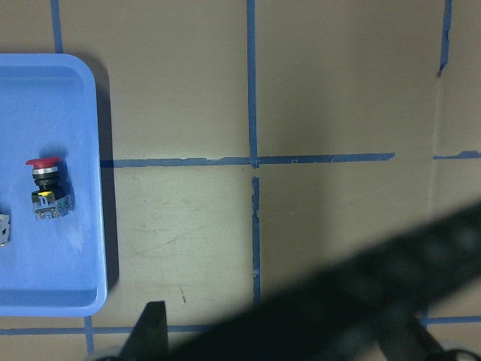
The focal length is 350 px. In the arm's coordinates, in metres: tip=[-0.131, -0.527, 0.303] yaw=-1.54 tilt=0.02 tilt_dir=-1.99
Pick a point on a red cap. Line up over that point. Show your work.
Red cap: pixel (40, 163)
Spot straight below the gripper: (249, 196)
Offset right in the picture ~ -0.255 m
Offset up in the picture ~ 0.054 m
Picture right, in the arm's axes = (cos(yaw), sin(yaw)) = (cos(-1.54), sin(-1.54)) = (0.031, -1.000)
Picture up, in the arm's axes = (-sin(yaw), cos(yaw)) = (1.000, 0.031)
Move = offset right * picture right + offset up * picture up = -0.255 * (0.031, -1.000) + 0.054 * (1.000, 0.031) = (0.046, 0.257) m
Goal = tip + move = (-0.131, -0.527) + (0.046, 0.257) = (-0.085, -0.270) m
Distance to move = sqrt(0.046**2 + 0.257**2) = 0.261 m
Already lined up (within 0.02 m)? 0.261 >= 0.02, so no
